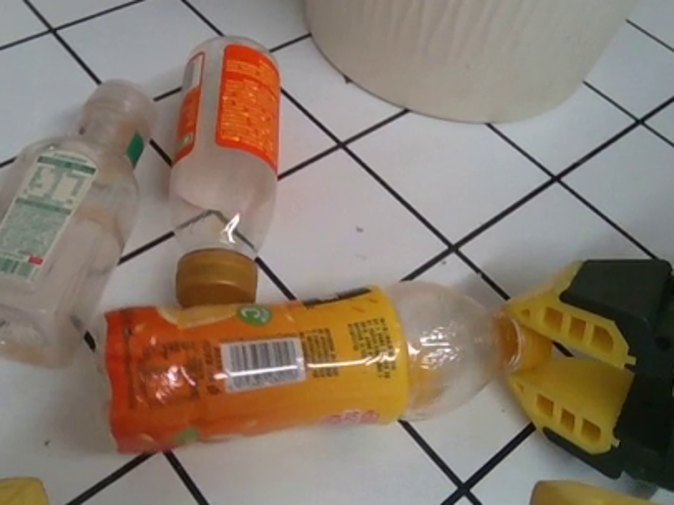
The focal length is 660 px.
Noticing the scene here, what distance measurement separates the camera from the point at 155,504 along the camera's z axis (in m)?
0.28

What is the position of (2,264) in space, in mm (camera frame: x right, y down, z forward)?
(-144, 5, 270)

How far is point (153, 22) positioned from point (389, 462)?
0.35 m

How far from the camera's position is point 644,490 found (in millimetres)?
317

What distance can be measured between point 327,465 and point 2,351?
16.6cm

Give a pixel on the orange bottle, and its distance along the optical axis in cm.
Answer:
[268,369], 26.4 cm

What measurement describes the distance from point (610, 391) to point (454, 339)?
7.8 centimetres

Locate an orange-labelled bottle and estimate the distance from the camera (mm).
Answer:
(224,138), 334 mm

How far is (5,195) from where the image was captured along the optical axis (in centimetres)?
29.2

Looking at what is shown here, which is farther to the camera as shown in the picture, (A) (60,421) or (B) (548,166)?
(B) (548,166)

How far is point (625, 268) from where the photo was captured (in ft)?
0.97

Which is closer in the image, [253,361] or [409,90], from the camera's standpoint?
[253,361]

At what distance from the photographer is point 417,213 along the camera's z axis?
404 millimetres

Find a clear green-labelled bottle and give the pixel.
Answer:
[50,228]

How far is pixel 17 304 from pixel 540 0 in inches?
12.61

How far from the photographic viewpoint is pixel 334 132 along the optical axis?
43.5 centimetres

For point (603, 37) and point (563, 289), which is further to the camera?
point (603, 37)

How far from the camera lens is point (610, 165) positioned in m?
0.46

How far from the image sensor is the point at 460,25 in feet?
1.32

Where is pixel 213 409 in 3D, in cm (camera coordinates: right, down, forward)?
(-4.9, 6.3, 25.8)
